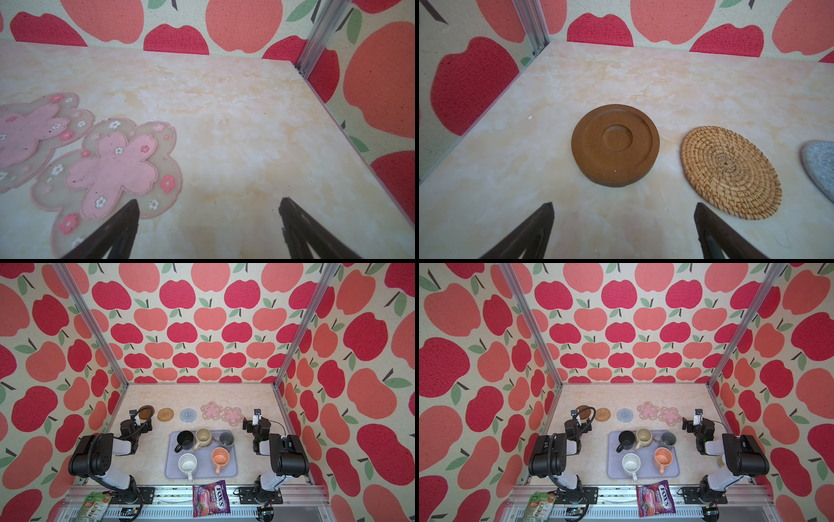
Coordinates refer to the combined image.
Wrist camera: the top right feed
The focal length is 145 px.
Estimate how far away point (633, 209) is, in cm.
14.4
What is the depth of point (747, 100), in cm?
24.9
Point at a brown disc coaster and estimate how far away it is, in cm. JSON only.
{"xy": [616, 144], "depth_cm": 18.1}
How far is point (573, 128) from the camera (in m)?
0.201
